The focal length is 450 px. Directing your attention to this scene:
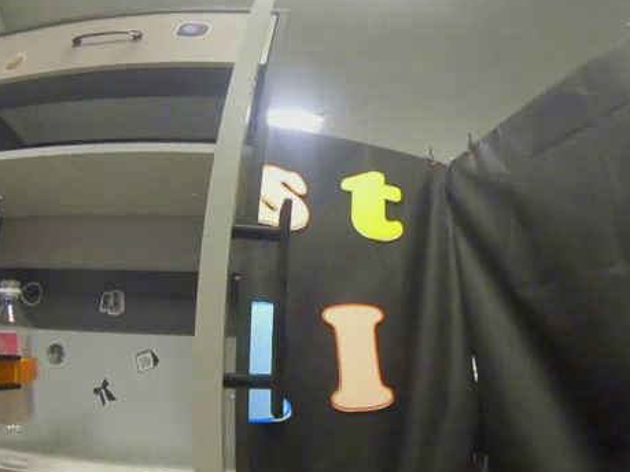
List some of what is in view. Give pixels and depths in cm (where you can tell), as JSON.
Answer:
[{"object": "shelf", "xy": [72, 465], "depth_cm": 46.1}, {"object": "bottle", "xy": [8, 320]}]

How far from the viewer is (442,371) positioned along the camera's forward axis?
3.428ft

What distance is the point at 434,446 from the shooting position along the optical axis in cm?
95.0

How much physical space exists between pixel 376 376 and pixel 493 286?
40.3cm

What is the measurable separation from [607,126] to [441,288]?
0.66m

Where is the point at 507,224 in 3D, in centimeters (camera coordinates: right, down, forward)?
(48.9, -5.2, 106.2)

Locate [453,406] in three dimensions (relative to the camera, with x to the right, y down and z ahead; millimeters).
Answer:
(353, 479, 990)

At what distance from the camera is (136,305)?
68.6 cm

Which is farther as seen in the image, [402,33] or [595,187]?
[402,33]

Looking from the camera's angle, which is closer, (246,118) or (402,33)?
(246,118)

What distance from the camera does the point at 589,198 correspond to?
0.80m

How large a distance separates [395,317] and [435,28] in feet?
4.86

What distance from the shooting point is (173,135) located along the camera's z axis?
0.75 meters

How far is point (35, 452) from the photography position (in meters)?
0.56

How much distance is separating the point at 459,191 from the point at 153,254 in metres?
0.96

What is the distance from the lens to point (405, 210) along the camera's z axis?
1304mm

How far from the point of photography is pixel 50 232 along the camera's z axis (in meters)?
0.69

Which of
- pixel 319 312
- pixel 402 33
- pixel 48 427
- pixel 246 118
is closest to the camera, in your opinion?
pixel 246 118
